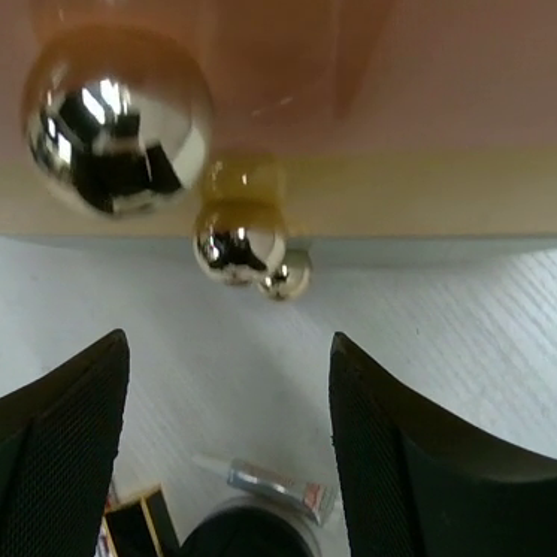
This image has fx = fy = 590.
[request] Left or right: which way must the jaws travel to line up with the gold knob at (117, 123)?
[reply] left
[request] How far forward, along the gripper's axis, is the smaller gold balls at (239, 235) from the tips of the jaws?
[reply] 1.2 centimetres
